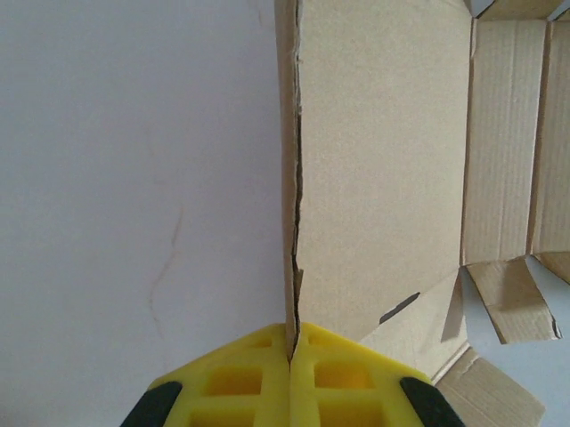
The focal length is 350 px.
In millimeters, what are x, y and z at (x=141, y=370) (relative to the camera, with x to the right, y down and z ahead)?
(-102, 111, 245)

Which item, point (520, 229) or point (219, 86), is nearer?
point (520, 229)

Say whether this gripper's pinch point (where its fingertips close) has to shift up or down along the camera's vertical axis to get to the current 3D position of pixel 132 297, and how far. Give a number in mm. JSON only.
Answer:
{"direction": "down", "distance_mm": 26}

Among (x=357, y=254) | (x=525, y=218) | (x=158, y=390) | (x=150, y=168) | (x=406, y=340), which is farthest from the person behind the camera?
(x=150, y=168)

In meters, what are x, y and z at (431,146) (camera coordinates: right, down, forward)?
(0.079, -0.036, 0.189)

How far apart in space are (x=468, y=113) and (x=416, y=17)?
7.3 centimetres

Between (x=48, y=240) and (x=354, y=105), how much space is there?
241 mm

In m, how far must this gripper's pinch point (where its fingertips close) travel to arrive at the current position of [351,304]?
0.070

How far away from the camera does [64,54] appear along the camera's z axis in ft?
0.876

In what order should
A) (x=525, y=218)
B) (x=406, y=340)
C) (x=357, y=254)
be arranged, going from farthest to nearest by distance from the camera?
(x=525, y=218), (x=406, y=340), (x=357, y=254)

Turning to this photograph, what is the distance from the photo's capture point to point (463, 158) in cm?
21.4

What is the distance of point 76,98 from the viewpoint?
0.865 ft

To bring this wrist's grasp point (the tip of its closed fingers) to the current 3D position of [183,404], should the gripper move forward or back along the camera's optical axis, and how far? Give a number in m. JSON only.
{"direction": "back", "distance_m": 0.036}

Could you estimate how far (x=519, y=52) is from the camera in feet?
0.661

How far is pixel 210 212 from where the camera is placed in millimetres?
249

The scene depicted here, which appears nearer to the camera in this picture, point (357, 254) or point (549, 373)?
point (357, 254)

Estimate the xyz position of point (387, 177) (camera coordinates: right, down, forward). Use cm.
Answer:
(4.9, -1.7, 16.6)

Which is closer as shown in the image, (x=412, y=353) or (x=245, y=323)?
(x=412, y=353)

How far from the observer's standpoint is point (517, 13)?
193mm

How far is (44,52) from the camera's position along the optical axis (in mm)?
268

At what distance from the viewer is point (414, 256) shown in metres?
0.190

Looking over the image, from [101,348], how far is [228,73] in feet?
0.718

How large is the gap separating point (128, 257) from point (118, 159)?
73mm

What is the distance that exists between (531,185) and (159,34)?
278mm

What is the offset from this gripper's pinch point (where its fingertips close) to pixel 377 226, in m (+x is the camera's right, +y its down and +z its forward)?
(0.042, -0.029, 0.072)

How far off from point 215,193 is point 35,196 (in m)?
0.138

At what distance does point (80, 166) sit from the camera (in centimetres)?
25.9
